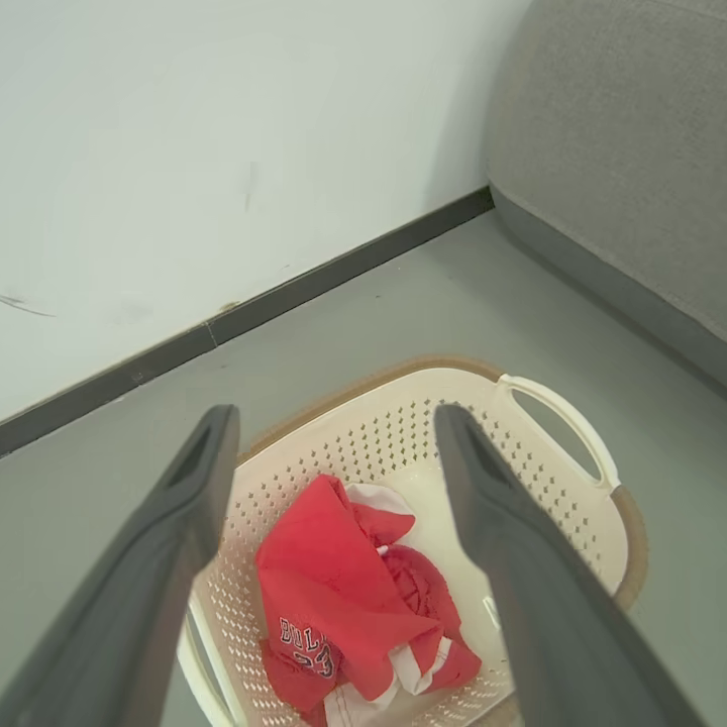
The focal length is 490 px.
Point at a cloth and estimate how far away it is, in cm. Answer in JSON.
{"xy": [362, 617], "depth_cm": 33.7}
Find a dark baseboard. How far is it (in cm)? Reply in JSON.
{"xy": [76, 402], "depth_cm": 54.3}
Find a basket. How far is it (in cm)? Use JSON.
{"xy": [358, 437], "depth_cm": 40.5}
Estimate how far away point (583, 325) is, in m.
0.611
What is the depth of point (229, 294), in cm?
58.2
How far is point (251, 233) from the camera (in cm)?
54.0
